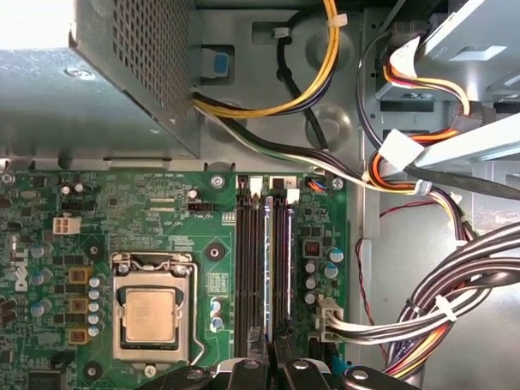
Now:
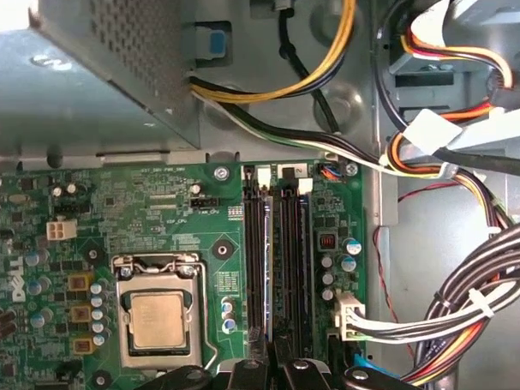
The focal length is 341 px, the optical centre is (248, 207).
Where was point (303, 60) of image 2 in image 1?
[298, 83]
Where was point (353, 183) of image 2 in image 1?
[338, 197]
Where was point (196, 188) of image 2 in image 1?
[193, 193]
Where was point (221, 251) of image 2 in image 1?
[213, 253]
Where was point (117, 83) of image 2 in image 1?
[130, 93]
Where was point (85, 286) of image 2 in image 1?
[84, 279]
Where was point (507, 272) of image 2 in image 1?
[471, 280]
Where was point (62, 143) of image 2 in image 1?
[73, 146]
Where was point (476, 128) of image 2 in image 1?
[437, 147]
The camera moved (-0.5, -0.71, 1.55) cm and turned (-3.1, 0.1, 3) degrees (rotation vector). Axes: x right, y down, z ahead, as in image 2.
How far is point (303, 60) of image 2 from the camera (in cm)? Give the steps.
Match in image 1: (298, 83)
Lens distortion: small
Corrected for the turn = (298, 83) rotated by (3.1, -0.1, -3) degrees = (291, 59)
Parallax in x = 291 - 303 = -12 px
Pixels from centre = 291 - 248 = 43 px
Depth = (focal length × move right - pixels from centre × move ahead) / parallax = (341 × (-0.5) - 43 × 1.55) / (-12) = (-170.5 - 66.65) / (-12) = -237.15 / (-12) = 19.8 cm
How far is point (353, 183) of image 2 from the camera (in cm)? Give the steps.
Match in image 1: (338, 197)
Lens distortion: small
Corrected for the turn = (338, 197) rotated by (3.1, -0.1, -3) degrees = (337, 174)
Parallax in x = 337 - 353 = -16 px
Pixels from centre = 337 - 248 = 89 px
Depth = (focal length × move right - pixels from centre × move ahead) / parallax = (341 × (-0.5) - 89 × 1.55) / (-16) = (-170.5 - 137.95) / (-16) = -308.45 / (-16) = 19.3 cm
